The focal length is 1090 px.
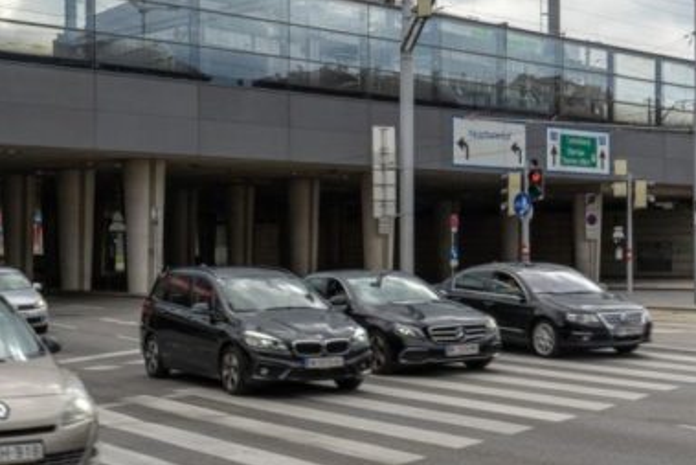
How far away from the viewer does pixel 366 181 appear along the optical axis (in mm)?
46516

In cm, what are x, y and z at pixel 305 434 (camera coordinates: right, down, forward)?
(-42, 199, 1069)

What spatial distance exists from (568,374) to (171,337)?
5.74m

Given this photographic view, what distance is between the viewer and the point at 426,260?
228 feet

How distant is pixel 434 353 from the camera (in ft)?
50.6

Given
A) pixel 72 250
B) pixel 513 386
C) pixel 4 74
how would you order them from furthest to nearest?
pixel 72 250, pixel 4 74, pixel 513 386

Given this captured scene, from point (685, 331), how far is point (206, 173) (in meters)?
26.0

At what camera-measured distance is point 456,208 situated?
2469 inches

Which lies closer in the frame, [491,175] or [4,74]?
[4,74]

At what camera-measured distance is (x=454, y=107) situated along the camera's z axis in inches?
1782

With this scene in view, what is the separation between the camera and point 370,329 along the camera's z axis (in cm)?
1580

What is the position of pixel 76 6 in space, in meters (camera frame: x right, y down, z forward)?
(-8.84, -7.34, 34.86)

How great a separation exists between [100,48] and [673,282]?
1292 inches

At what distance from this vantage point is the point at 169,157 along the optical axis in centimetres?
3744

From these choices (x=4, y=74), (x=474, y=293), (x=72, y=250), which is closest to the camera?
(x=474, y=293)

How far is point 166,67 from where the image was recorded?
36.6 meters

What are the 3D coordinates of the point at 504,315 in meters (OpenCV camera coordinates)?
(2.67, 1.42, 18.84)

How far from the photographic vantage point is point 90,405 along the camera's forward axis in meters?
7.67

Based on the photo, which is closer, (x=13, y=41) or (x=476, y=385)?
(x=476, y=385)

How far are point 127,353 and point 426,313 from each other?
608cm

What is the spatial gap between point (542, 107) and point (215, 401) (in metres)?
39.2

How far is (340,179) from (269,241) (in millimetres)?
23687

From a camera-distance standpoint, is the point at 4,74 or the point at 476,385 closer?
the point at 476,385
